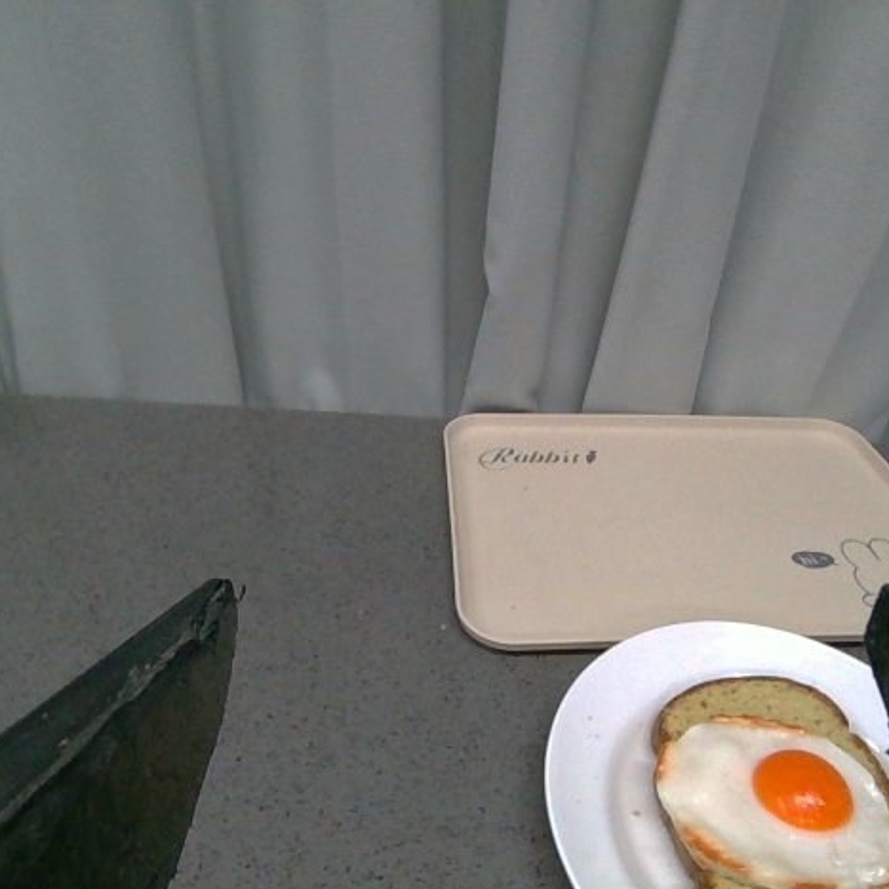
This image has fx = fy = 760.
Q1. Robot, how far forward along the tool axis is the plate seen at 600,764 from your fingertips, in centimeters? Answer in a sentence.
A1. Measured along the approach axis, the fingertips are short of the plate seen at 600,764 by 17.2 cm.

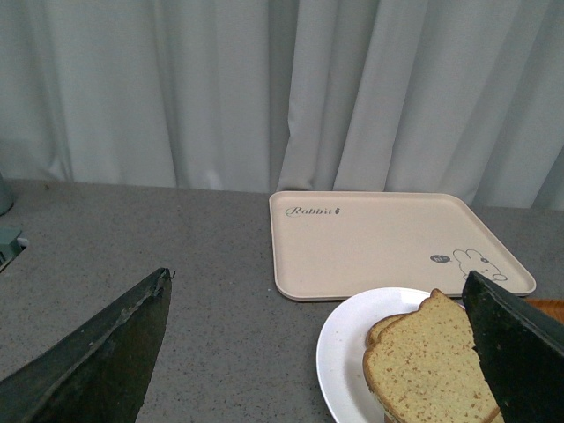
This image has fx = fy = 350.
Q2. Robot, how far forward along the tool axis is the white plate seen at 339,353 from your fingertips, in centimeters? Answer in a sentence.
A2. Measured along the approach axis, the fingertips are short of the white plate seen at 339,353 by 17.2 cm.

